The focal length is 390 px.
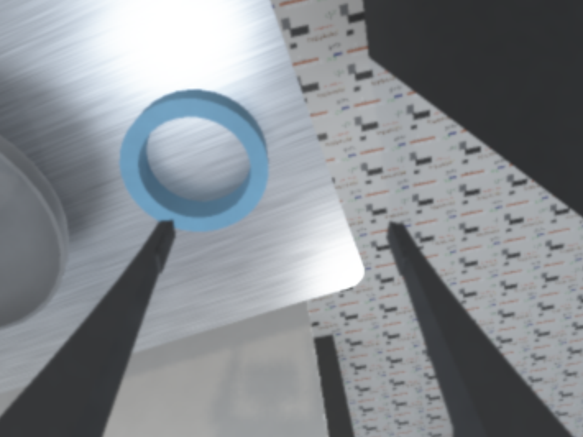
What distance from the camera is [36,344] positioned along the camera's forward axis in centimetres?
37.6

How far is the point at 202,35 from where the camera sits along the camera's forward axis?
9.42 inches

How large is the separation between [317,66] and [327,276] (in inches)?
36.06

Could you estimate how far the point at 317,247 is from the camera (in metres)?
0.338

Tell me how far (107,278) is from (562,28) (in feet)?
1.538

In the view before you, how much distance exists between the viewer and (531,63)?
0.416 metres

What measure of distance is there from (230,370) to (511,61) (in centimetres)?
65.1

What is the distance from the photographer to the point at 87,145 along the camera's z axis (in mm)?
273

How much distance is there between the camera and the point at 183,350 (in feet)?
2.613

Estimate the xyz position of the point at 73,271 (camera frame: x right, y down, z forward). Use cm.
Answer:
(-18.6, 4.5, 33.3)

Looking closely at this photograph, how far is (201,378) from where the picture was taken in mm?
736

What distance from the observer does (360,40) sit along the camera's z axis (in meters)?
1.093

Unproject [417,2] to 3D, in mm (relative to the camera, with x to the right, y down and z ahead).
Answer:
(223, -380, 670)

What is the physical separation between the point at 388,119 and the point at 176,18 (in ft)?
3.556

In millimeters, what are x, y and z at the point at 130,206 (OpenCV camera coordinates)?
(-126, -10, 303)

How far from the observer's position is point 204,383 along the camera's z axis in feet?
2.382
